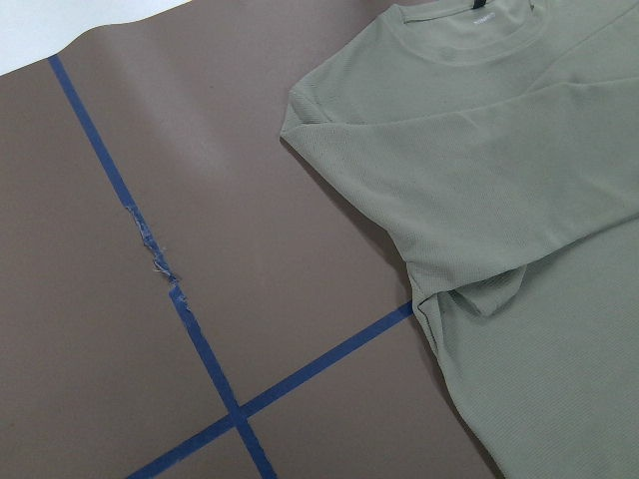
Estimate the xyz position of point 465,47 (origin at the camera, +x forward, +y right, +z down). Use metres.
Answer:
(0.492, 0.155, -0.207)

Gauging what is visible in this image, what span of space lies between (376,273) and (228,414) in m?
0.16

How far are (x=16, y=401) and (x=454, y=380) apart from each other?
0.33 m

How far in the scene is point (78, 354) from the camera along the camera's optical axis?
0.36 meters

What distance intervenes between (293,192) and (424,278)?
0.455 ft

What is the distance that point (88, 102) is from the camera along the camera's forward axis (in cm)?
44.6

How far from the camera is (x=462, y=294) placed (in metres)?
0.38

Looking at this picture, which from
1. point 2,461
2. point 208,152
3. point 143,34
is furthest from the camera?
point 143,34

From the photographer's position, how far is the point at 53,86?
45.2cm

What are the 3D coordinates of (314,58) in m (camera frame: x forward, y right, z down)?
(0.480, -0.006, -0.190)

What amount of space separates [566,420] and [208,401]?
27.1 centimetres

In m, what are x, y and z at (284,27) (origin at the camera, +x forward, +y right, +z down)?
(0.494, -0.038, -0.229)

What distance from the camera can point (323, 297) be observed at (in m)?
0.38

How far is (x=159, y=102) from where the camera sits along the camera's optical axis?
1.476 ft

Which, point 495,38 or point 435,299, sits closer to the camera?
point 435,299

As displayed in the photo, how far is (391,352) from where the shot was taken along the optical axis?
0.37m

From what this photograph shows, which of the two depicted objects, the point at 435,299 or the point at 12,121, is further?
the point at 12,121

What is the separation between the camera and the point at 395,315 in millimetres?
379

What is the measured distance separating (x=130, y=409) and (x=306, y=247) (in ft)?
0.60

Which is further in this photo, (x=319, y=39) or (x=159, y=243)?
(x=319, y=39)

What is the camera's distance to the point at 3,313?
36.7 centimetres

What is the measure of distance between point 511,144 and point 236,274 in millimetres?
287

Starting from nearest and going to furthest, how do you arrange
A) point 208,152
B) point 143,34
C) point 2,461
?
point 2,461, point 208,152, point 143,34
